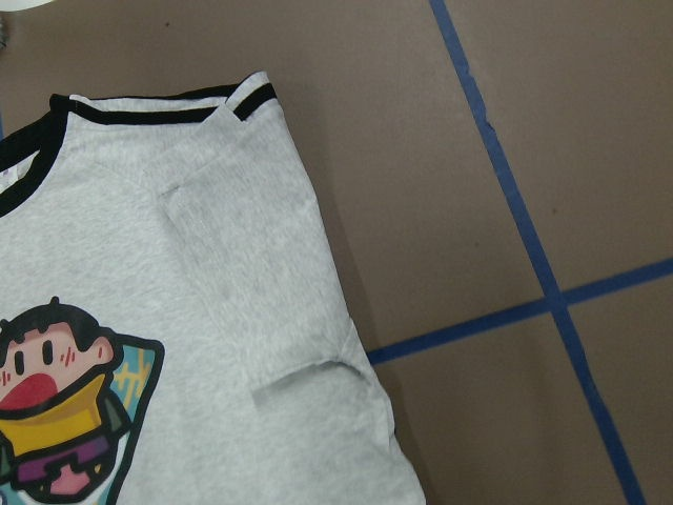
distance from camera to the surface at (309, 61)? It's 38.4 centimeters away.
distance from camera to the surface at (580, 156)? It's 32.6 centimeters away.
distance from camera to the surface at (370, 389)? It's 33.0 centimeters away.
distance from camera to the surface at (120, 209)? It's 40.0 centimeters away.
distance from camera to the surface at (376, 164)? It's 35.8 centimeters away.
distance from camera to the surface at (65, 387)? It's 38.3 centimeters away.
